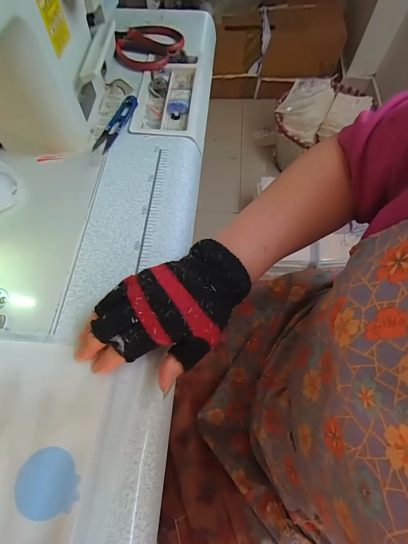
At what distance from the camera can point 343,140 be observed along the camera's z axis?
1.082 feet

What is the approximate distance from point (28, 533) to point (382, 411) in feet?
0.874

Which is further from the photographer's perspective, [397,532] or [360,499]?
[360,499]

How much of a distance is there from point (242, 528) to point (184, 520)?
0.071 meters

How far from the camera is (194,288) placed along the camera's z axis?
24.8cm

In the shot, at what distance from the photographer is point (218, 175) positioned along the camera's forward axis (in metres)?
1.468

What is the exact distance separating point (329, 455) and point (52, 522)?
222 millimetres

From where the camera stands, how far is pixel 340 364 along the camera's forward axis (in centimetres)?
21.5

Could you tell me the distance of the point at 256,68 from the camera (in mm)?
1599

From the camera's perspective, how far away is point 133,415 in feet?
0.766

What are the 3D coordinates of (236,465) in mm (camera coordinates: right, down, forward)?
(45, 265, 356)

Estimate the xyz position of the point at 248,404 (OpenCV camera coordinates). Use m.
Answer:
(0.069, 0.213, 0.428)

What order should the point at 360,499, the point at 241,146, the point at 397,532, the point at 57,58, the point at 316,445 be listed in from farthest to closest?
the point at 241,146, the point at 57,58, the point at 316,445, the point at 360,499, the point at 397,532

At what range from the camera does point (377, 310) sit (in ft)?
0.668

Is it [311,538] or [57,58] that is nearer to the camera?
[311,538]

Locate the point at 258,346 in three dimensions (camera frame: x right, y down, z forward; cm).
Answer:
(7.6, 10.9, 39.7)

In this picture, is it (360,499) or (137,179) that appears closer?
(360,499)

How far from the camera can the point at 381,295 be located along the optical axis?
8.08 inches

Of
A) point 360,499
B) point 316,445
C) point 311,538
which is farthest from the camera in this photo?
point 311,538

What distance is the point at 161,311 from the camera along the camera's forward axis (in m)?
0.227

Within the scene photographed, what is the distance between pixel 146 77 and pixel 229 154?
111.7cm

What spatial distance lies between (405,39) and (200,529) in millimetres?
1828

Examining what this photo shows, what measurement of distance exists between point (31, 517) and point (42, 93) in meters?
0.417
